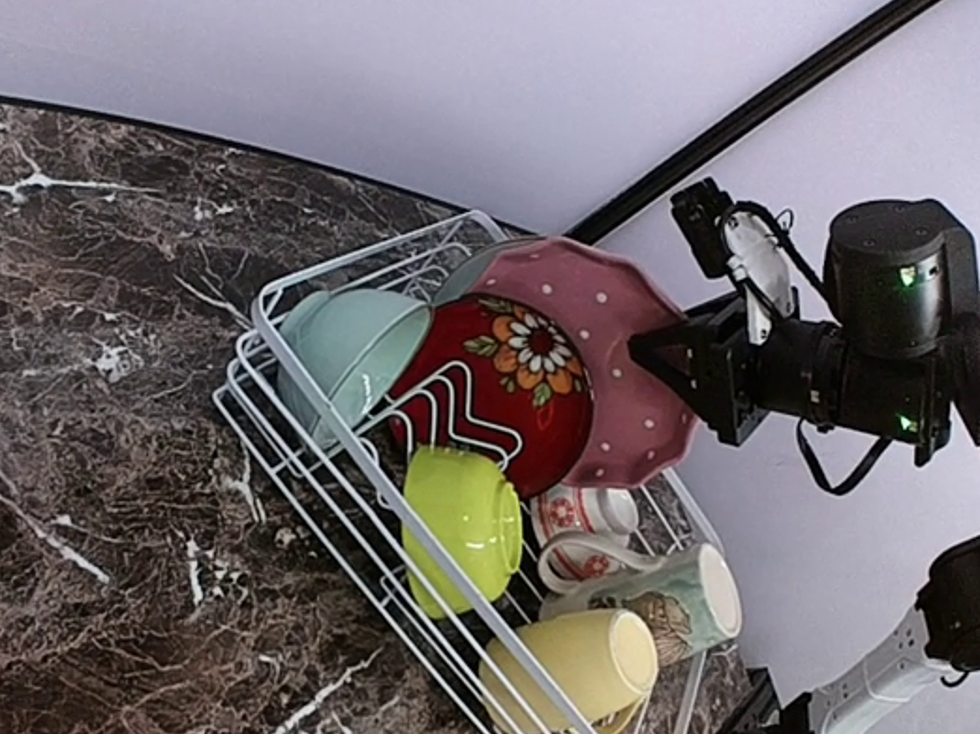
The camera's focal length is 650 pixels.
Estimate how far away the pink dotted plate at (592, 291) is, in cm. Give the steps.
Actual span ≈ 18.0 cm
Opposite edges: (545, 240), (659, 471)
Span in pixels = √((659 − 545)² + (471 − 240)²) = 258 px
Distance from the camera = focal length × actual span / span in pixels = 650 × 18.0 / 258 = 45.3 cm
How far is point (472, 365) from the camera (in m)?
0.476
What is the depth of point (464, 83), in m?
0.614
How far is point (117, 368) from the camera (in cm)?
37.1
